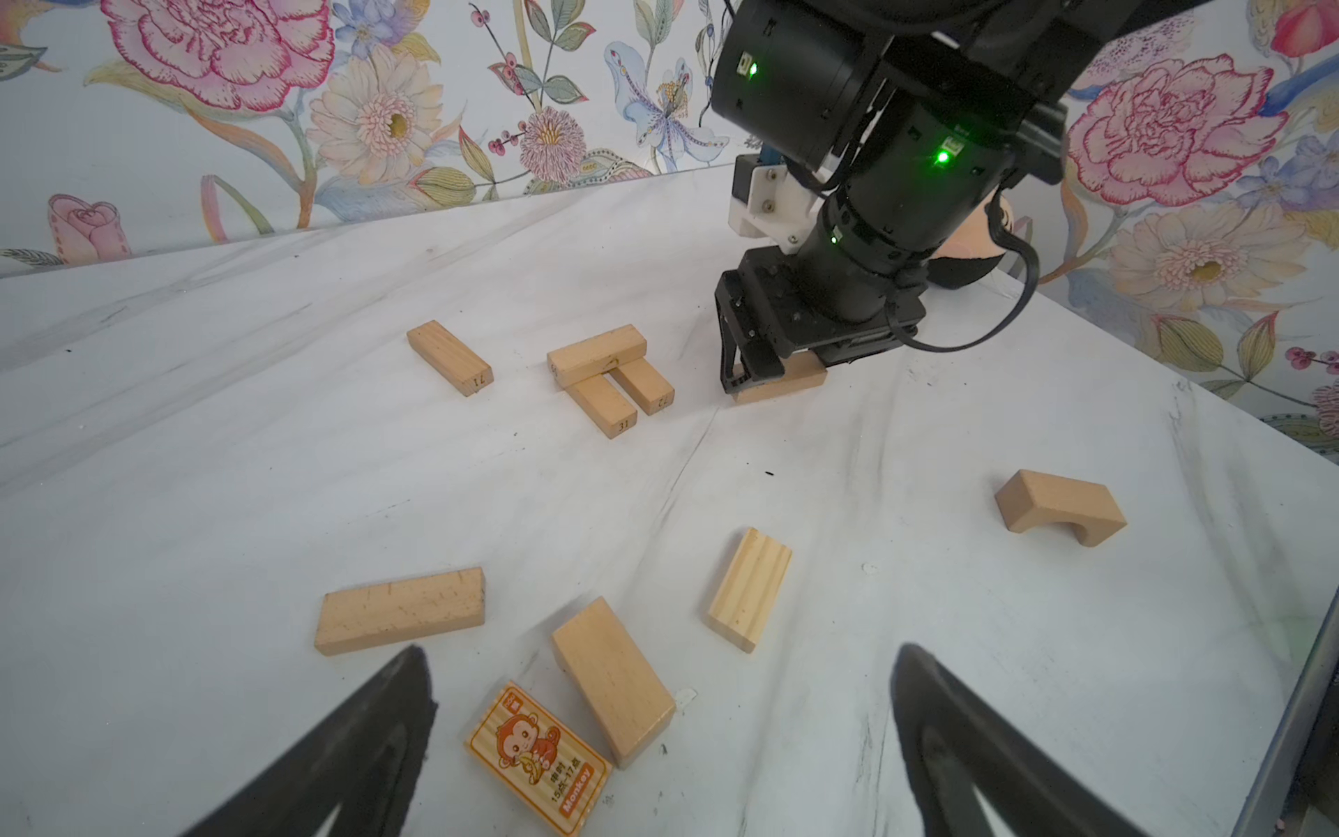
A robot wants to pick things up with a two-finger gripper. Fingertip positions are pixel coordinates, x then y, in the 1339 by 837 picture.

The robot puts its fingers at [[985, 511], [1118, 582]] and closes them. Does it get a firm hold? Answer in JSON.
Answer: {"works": false, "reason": "slips"}

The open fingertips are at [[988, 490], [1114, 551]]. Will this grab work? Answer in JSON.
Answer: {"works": true}

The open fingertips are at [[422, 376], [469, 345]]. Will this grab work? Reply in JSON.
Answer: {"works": true}

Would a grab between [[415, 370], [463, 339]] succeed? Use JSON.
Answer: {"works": true}

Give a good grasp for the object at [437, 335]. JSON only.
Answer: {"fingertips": [[421, 377], [476, 347]]}

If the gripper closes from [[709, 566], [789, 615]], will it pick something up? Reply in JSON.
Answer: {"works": true}

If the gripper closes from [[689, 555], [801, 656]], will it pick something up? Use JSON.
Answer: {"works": true}

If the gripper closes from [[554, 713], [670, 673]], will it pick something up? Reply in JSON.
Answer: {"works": true}

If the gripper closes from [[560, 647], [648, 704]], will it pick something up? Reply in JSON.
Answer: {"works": false, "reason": "too_narrow"}

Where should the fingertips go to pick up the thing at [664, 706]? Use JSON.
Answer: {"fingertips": [[563, 728], [653, 649]]}

